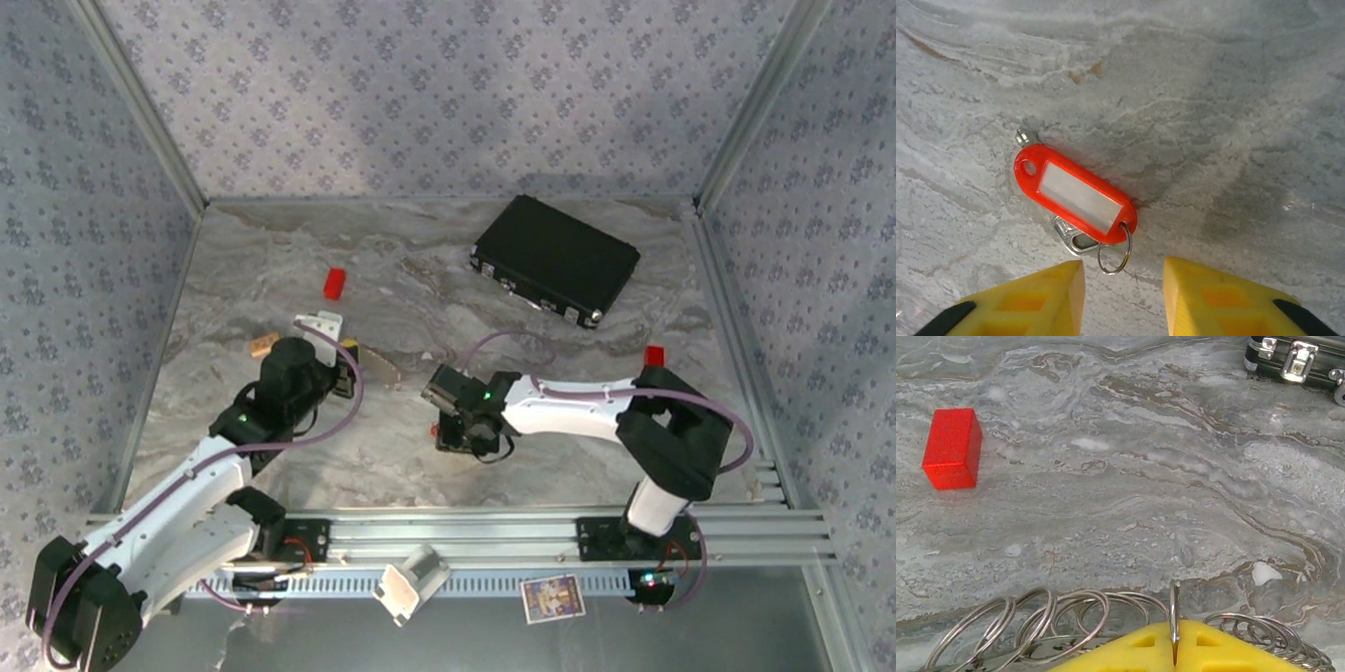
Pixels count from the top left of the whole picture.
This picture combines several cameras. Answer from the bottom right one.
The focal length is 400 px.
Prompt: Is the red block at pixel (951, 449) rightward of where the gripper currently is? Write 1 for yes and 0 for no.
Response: 0

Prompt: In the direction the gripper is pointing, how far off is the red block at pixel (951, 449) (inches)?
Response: Roughly 8.0 inches

